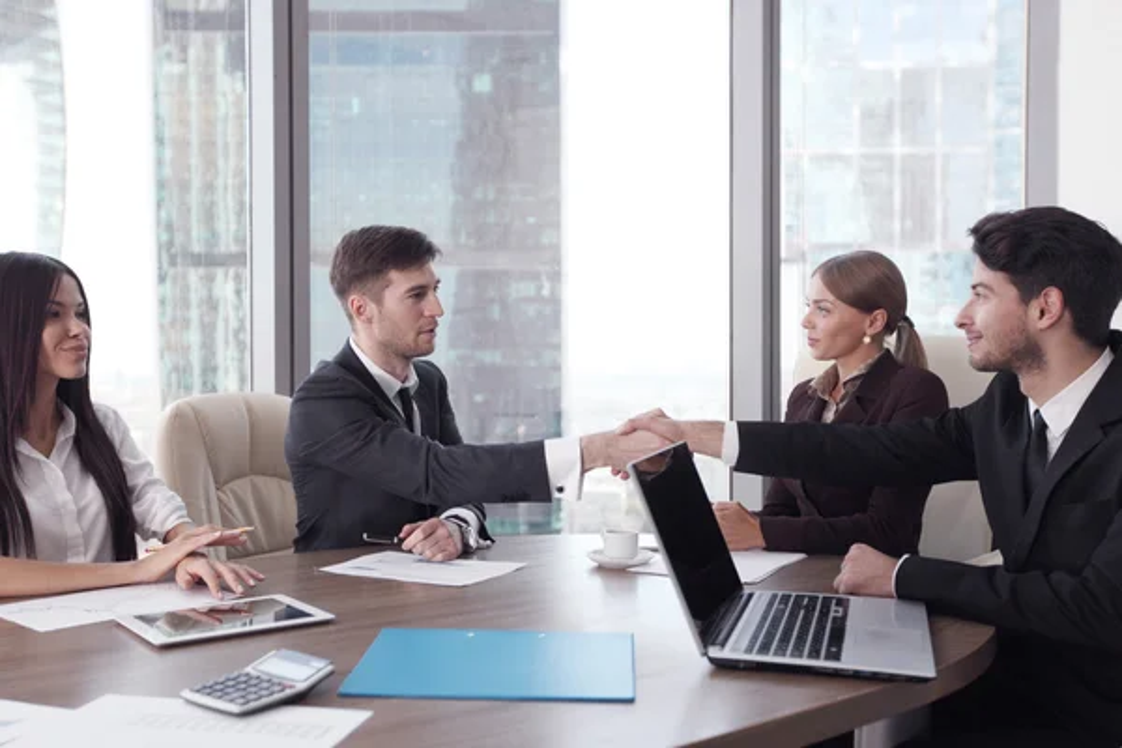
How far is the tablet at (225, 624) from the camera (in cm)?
168.6
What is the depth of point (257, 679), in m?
1.317
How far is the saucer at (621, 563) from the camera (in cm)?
216.4
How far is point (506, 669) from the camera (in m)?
1.457
